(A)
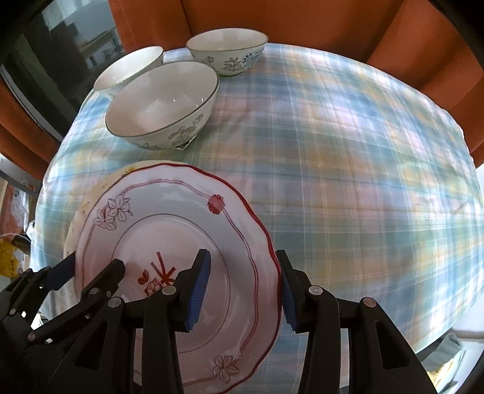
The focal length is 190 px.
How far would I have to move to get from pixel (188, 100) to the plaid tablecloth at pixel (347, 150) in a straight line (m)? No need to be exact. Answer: 0.21 metres
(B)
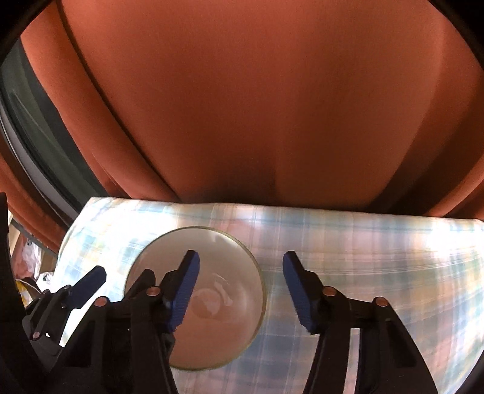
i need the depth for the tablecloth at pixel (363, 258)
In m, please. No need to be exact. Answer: 0.19 metres
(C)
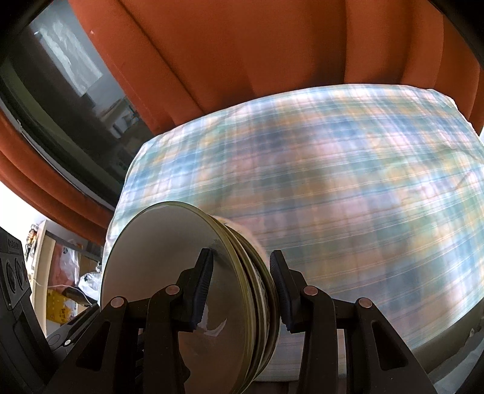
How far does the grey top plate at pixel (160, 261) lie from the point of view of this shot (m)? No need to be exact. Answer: 0.12 metres
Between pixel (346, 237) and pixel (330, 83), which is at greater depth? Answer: pixel (330, 83)
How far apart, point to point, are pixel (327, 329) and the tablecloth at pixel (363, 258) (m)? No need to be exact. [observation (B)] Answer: 0.18 metres
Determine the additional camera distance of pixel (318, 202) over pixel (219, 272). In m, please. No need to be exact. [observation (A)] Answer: 0.06 metres
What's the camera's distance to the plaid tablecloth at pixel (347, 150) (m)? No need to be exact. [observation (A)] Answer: 0.20 metres
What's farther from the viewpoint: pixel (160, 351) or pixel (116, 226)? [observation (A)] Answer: pixel (116, 226)
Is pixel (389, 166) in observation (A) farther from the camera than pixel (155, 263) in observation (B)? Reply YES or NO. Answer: YES
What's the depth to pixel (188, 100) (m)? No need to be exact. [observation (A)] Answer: 0.18 metres
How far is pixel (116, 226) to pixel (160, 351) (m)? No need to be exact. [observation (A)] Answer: 0.13 metres
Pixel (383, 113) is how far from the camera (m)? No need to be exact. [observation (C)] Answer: 0.31 metres
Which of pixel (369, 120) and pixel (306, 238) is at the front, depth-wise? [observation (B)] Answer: pixel (369, 120)
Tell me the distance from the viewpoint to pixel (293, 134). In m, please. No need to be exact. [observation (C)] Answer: 0.35 metres
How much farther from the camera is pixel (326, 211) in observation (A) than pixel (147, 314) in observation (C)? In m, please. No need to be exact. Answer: 0.12 metres
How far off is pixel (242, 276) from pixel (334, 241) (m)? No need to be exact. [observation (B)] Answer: 0.13 metres
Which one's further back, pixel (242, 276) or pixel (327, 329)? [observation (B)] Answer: pixel (242, 276)
